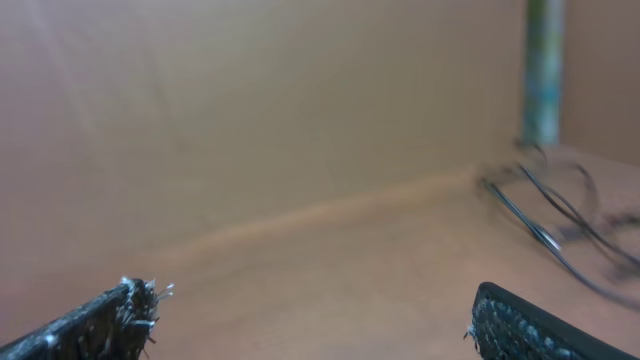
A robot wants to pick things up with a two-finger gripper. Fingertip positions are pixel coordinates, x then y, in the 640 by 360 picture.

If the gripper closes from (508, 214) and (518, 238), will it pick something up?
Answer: Yes

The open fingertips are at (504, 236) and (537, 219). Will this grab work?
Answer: Yes

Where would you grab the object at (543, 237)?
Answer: [[506, 238], [547, 221]]

